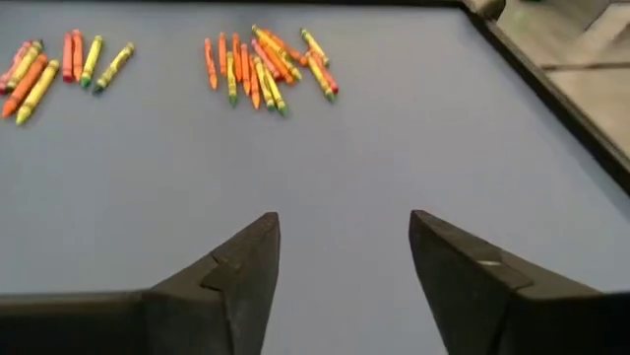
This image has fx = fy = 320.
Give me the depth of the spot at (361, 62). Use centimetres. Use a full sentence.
The spot at (361, 62) sits 42.8 centimetres from the camera.
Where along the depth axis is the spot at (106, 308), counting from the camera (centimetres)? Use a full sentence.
From the viewpoint of this photo, the spot at (106, 308) is 3.4 centimetres away.
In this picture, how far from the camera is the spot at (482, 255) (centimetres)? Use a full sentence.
From where the picture was taken, the spot at (482, 255) is about 7.2 centimetres away.
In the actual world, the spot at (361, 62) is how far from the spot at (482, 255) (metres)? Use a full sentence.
Measured point to point, the spot at (361, 62) and the spot at (482, 255) are 0.394 metres apart.
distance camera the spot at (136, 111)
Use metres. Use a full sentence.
Along the camera's viewing axis, the spot at (136, 111) is 0.326 metres out.
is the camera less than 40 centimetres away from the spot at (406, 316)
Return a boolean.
true
